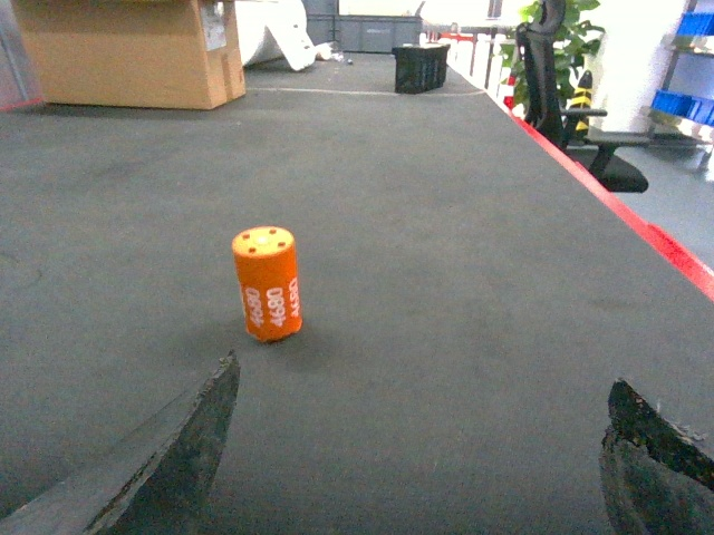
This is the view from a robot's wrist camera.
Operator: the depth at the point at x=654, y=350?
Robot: 35.7 cm.
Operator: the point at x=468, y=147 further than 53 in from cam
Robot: No.
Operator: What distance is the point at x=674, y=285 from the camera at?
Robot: 44.2 cm.
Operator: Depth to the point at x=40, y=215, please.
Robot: 55.9 cm.
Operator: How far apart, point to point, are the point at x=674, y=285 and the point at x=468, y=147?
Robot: 52.3 cm.
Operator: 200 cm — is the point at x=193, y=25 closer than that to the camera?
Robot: Yes.
